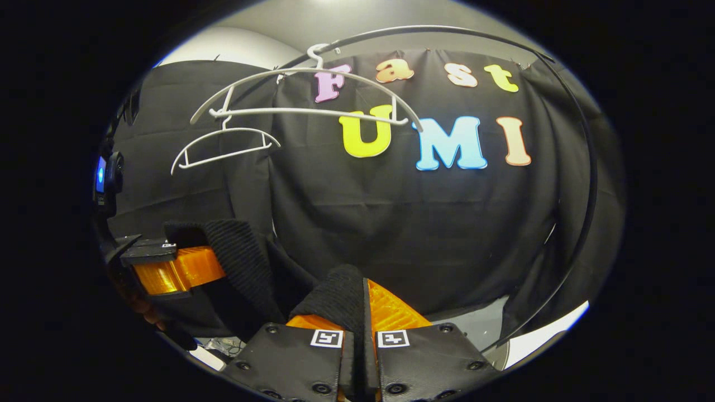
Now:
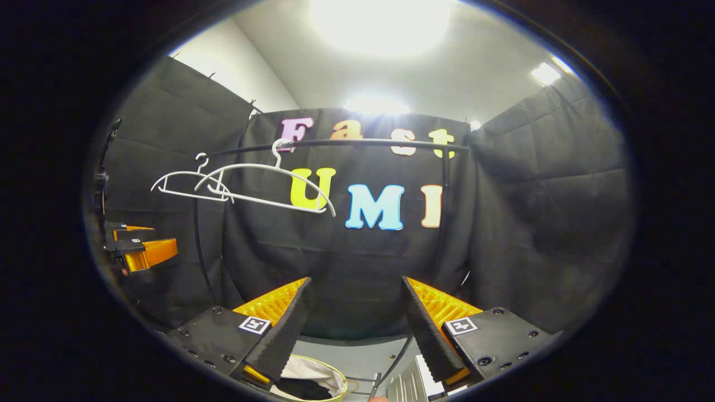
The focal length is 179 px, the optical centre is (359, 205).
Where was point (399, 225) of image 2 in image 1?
[482, 162]
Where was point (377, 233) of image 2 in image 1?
[457, 173]
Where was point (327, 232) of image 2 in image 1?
[396, 179]
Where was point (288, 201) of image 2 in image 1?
[342, 150]
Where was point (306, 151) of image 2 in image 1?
[352, 94]
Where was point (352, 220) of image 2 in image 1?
[424, 160]
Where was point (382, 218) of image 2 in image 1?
[460, 154]
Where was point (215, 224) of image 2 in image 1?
[261, 193]
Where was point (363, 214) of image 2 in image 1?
[437, 152]
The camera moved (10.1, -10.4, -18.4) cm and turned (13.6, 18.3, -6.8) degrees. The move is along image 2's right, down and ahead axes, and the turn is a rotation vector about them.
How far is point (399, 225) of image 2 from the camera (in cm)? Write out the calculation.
In image 1: (482, 162)
Lens distortion: too large to triangulate
Estimated depth: about 100.9 cm
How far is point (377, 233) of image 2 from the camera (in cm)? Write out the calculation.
In image 1: (457, 173)
Lens distortion: too large to triangulate
Estimated depth: about 100.7 cm
